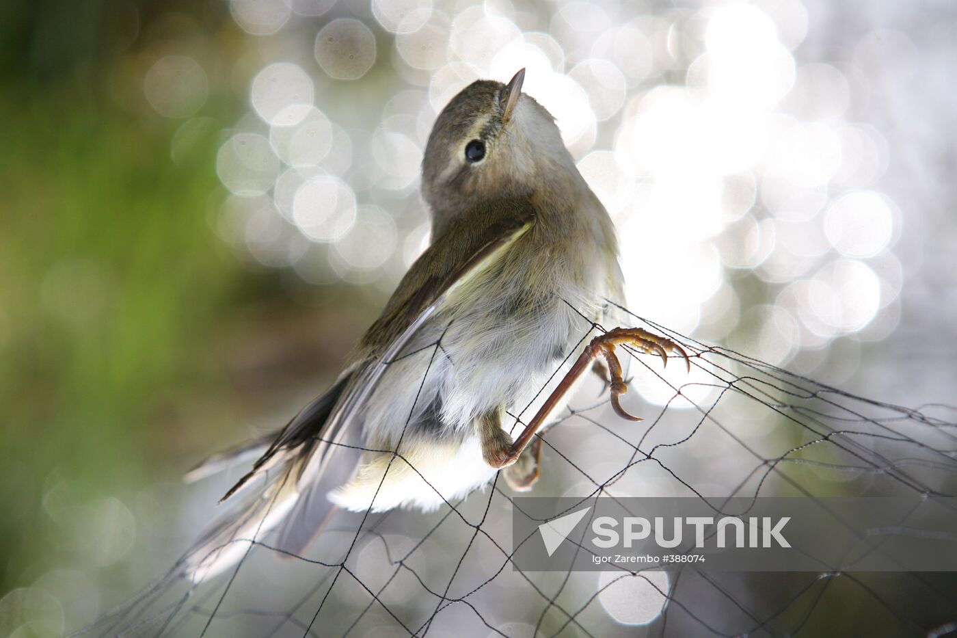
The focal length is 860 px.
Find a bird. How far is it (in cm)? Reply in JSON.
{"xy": [452, 341], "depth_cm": 11.3}
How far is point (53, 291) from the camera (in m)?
0.160
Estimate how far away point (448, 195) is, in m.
0.134
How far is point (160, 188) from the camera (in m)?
0.165
